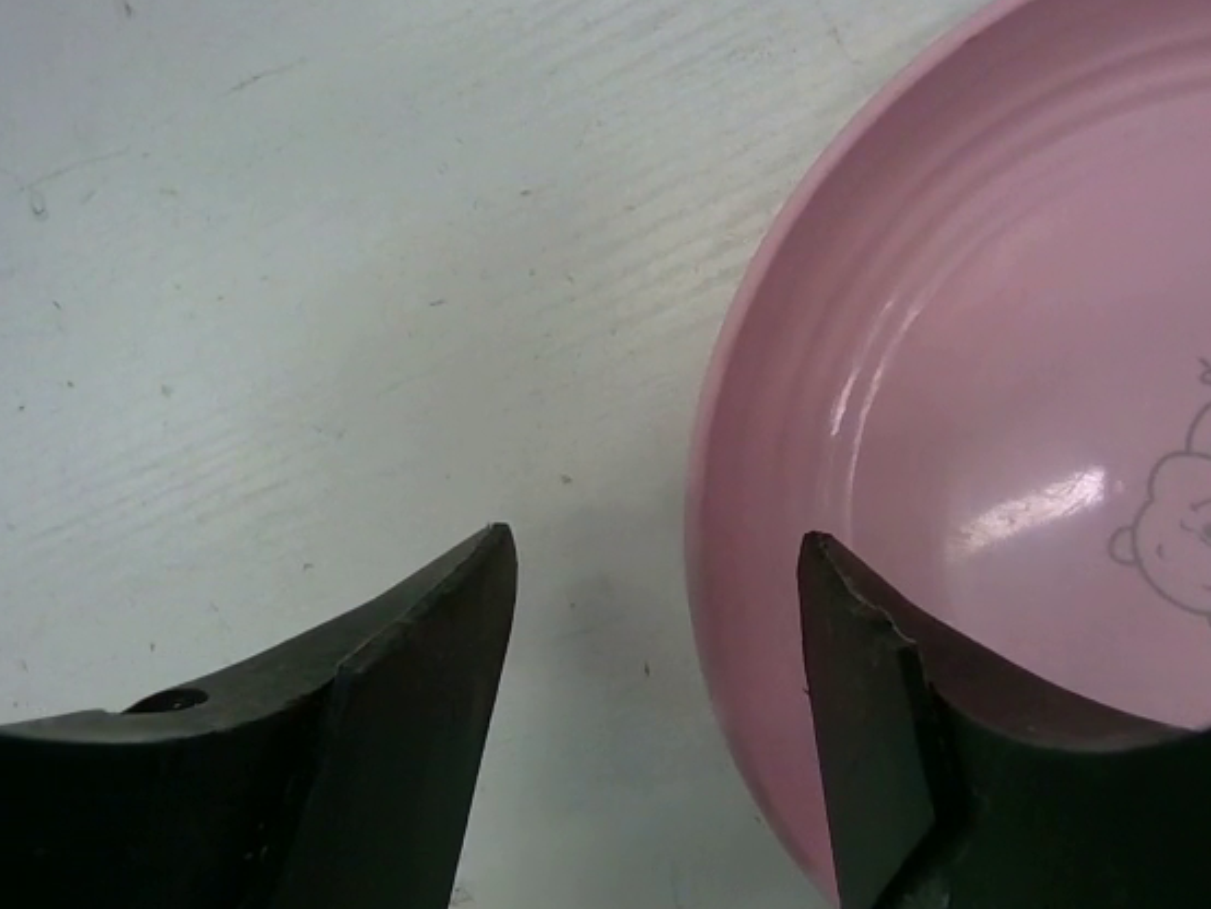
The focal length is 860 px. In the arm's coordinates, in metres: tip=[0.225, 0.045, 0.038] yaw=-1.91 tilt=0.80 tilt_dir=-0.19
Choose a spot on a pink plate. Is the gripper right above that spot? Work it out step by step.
Pink plate: pixel (1063, 359)
Going straight down, the gripper lands at: (678, 528)
Offset right in the image ≈ 0.072 m
Offset up in the image ≈ 0.035 m
Image right, in the arm's axes = (cos(yaw), sin(yaw)) = (cos(-1.91), sin(-1.91)) = (-0.333, -0.943)
Image up, in the arm's axes = (-sin(yaw), cos(yaw)) = (0.943, -0.333)
Move = offset right × image right + offset up × image up = 0.072 × (-0.333, -0.943) + 0.035 × (0.943, -0.333) = (0.009, -0.080) m
Target = tip + move = (0.225, 0.045) + (0.009, -0.080) = (0.234, -0.035) m
Distance to move = √(0.009² + (-0.080)²) = 0.081 m
Lined up (within 0.02 m)? 0.081 ≥ 0.02, so no
